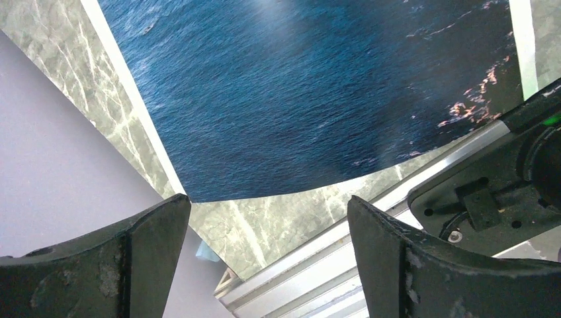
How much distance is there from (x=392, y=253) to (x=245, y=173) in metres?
0.16

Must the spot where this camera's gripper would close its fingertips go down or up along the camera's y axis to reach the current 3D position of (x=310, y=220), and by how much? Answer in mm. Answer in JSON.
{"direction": "down", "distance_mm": 33}

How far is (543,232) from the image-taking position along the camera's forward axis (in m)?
0.20

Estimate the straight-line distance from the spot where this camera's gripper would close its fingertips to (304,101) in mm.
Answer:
88

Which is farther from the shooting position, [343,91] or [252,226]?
[252,226]

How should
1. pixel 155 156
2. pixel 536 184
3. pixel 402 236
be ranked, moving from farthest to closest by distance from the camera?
pixel 155 156 → pixel 536 184 → pixel 402 236

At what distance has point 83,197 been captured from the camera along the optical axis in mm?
234

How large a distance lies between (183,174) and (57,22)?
0.16 m

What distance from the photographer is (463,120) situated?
191mm

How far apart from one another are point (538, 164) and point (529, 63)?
0.06 metres

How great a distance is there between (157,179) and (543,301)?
26.2 cm

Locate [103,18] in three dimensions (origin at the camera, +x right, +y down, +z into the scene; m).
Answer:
(-0.136, -0.110, 0.218)

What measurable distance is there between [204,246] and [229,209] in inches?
2.37

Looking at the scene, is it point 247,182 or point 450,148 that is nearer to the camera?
point 450,148

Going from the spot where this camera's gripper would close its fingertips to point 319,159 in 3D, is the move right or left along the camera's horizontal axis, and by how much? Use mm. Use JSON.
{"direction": "right", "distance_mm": 37}

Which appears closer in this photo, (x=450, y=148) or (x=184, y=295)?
(x=450, y=148)

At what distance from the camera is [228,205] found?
0.25 meters

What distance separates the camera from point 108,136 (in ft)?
0.83

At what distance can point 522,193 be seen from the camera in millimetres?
190

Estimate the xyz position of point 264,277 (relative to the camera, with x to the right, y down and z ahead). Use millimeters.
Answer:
(-14, 110, 267)

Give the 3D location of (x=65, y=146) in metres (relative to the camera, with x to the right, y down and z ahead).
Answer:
(-0.186, -0.013, 0.246)

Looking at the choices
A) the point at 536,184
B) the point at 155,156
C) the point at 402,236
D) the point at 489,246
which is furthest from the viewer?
the point at 155,156

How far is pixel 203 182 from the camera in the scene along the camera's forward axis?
0.816ft

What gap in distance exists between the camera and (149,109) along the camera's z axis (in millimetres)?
236

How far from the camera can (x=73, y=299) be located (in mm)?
64

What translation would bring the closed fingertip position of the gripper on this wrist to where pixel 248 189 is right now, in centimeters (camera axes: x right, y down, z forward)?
(-2.0, 0.6, 9.2)

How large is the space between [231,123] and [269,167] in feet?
0.15
